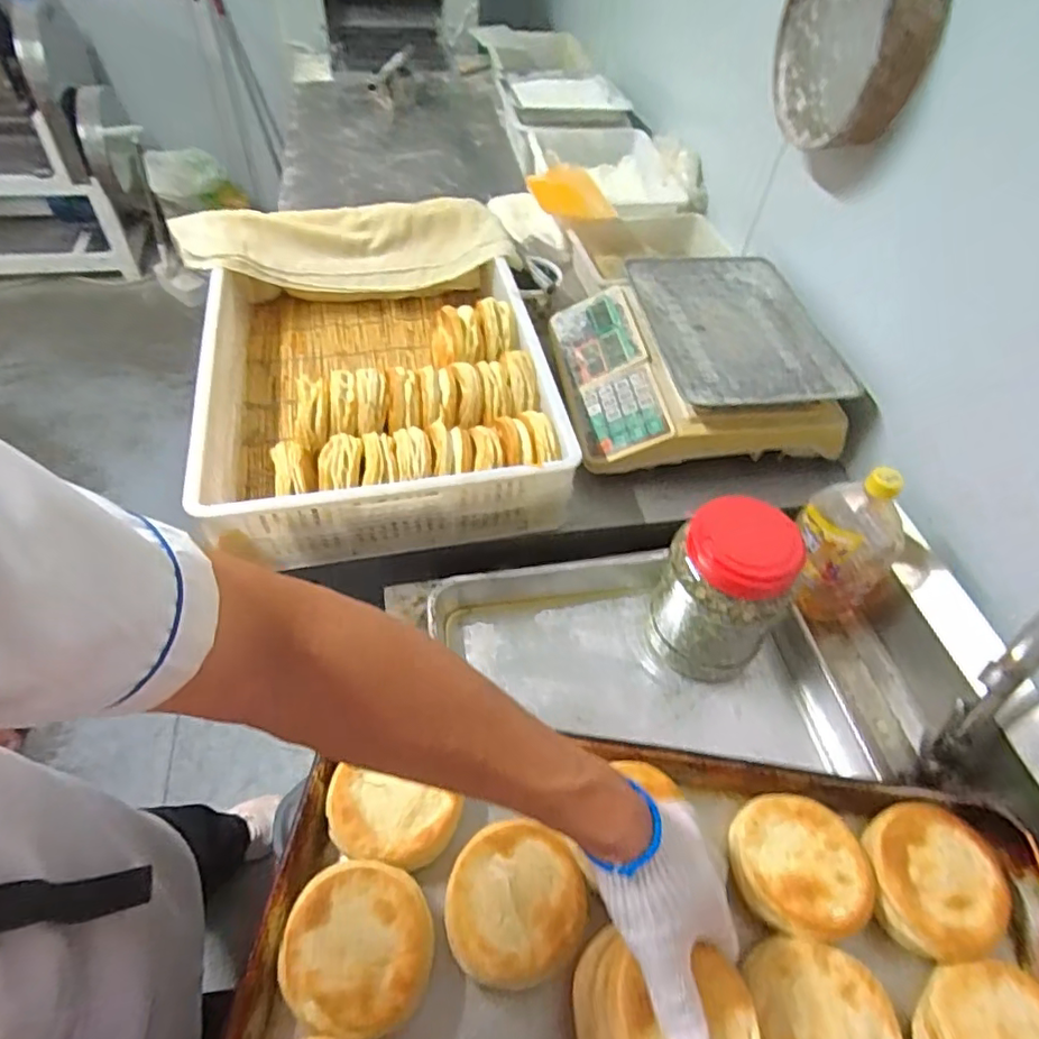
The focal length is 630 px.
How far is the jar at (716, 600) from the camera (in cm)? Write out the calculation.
Endpoints: (760, 499), (688, 678)
True span: about 19.4 cm
Apparent span = sqrt((760 - 688)^2 + (678 - 499)^2) = 193 px
Depth = focal length * true span / apparent span = 630 * 19.4 / 193 = 63.3 cm
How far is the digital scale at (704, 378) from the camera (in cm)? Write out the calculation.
Endpoints: (561, 388), (863, 390)
True span: about 42.7 cm
Apparent span = sqrt((863 - 561)^2 + (390 - 388)^2) = 302 px
Depth = focal length * true span / apparent span = 630 * 42.7 / 302 = 89.1 cm
